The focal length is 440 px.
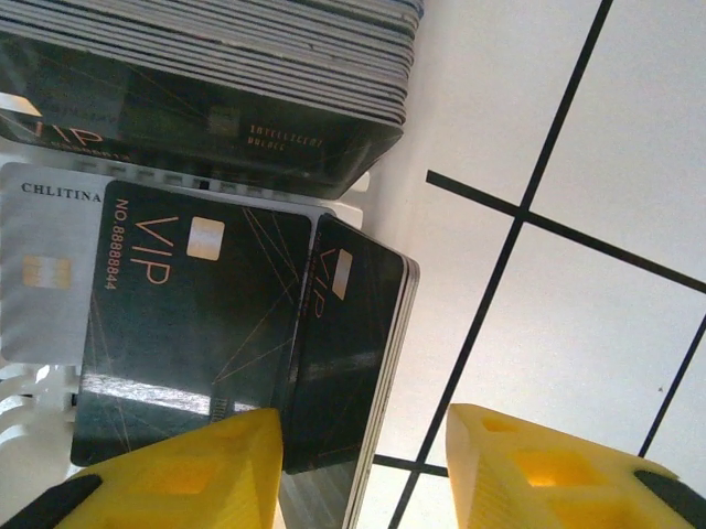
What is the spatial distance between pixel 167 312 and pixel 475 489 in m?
0.09

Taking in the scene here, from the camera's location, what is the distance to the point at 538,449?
70 mm

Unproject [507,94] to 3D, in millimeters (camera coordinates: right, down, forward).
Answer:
(50, -56, 139)

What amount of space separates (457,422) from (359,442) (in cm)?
2.1

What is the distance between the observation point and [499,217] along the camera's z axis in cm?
14.7

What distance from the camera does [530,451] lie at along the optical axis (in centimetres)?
7.0

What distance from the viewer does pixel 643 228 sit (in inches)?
6.33

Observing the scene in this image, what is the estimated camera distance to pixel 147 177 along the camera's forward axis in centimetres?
11.4

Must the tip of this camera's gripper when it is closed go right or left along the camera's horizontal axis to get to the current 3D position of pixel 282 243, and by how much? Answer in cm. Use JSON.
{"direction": "left", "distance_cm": 2.2}

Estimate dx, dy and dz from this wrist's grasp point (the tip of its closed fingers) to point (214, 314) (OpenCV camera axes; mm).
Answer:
(-41, -21, 30)

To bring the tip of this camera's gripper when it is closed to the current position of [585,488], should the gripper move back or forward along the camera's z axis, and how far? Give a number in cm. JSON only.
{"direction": "back", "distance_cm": 3.4}

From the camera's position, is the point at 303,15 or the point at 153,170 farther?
the point at 153,170

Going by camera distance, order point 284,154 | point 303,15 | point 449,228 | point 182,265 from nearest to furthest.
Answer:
1. point 303,15
2. point 284,154
3. point 182,265
4. point 449,228

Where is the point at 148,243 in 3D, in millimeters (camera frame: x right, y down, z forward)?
(-54, -7, 116)

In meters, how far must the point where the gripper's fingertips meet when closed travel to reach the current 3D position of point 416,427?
0.07

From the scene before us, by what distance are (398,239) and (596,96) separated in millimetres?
83

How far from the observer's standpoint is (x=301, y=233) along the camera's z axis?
0.406 feet

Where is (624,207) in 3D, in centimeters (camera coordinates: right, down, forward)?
(9.9, -2.2, 15.7)

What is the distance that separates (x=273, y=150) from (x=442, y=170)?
6.4 cm

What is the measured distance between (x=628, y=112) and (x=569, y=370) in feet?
0.32

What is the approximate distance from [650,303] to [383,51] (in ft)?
0.51

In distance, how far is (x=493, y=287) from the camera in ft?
0.50

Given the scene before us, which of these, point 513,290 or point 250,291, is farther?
point 513,290

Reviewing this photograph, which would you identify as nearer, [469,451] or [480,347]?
[469,451]

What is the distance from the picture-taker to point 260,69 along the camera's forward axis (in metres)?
0.07

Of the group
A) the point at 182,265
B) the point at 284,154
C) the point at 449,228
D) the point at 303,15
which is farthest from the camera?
the point at 449,228

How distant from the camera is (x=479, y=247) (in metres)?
0.15
